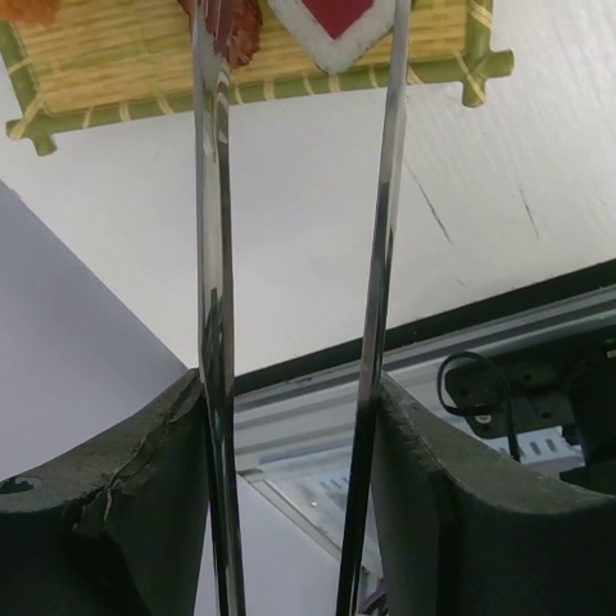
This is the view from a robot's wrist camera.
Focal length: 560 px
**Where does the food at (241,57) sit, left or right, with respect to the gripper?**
Left.

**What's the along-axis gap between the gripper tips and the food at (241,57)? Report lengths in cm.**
14.4 centimeters.

